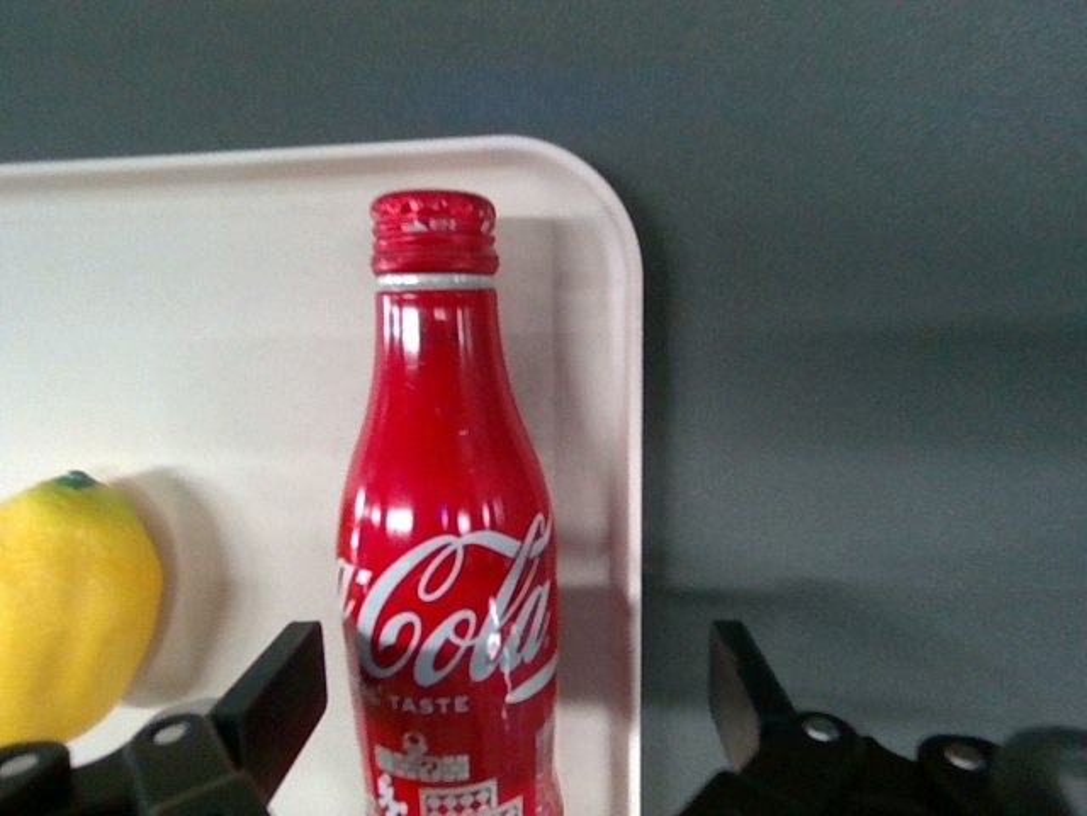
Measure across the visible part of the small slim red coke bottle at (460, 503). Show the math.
Physical size: about 4.6 cm
Edges: (342, 506), (549, 501)
Apparent size = sqrt((549 - 342)^2 + (506 - 501)^2) = 207 px
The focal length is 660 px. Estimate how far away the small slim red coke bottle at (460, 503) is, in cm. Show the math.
Distance from the camera = focal length * physical size / apparent size = 660 * 4.6 / 207 = 14.7 cm
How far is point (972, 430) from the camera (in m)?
0.169
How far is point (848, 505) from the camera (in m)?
0.176
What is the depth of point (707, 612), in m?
0.186
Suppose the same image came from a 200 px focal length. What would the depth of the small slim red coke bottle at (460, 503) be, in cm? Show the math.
Distance from the camera = focal length * physical size / apparent size = 200 * 4.6 / 207 = 4.4 cm
